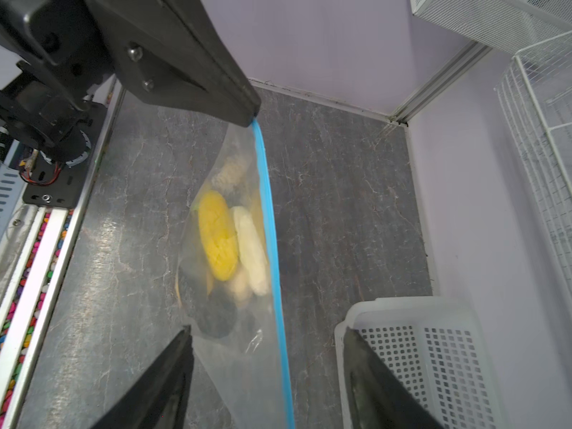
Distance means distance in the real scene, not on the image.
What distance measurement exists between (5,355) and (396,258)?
26.79 inches

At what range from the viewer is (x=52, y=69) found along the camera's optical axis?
3.96 inches

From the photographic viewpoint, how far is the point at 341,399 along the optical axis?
433mm

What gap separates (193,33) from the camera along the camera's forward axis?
0.357ft

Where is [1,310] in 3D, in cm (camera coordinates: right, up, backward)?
(-39.8, -12.6, -31.1)

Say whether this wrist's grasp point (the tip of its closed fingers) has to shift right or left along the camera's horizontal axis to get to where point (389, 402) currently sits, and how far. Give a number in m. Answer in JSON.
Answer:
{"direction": "right", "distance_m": 0.035}

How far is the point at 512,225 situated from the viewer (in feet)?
1.587

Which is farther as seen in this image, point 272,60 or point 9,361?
point 272,60

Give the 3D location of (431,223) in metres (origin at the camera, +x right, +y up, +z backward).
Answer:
(0.355, -0.021, -0.628)

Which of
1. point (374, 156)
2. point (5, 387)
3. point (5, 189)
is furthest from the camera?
point (374, 156)

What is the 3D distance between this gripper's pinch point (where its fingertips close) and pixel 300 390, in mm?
393

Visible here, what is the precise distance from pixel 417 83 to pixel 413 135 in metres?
0.128

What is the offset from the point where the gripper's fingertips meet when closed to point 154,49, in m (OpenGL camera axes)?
(-0.053, 0.120, -0.010)

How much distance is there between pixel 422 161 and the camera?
67.9 cm

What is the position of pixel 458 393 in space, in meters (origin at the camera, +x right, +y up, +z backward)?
(0.298, -0.292, -0.458)

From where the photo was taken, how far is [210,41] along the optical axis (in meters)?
0.112

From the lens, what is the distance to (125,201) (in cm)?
40.3

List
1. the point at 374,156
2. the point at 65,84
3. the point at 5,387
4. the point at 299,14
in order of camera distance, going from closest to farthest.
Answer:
1. the point at 65,84
2. the point at 5,387
3. the point at 299,14
4. the point at 374,156

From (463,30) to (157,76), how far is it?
45.3 centimetres

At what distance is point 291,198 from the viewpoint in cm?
51.8

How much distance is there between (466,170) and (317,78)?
409mm

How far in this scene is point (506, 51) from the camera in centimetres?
40.1

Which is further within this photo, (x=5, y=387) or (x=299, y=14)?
(x=299, y=14)

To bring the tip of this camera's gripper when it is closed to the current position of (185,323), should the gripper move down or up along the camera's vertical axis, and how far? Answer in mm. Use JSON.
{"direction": "down", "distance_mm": 117}

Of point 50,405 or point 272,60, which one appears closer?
point 50,405

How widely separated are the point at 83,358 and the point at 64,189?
24.5cm

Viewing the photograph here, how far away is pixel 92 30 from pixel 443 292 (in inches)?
27.56
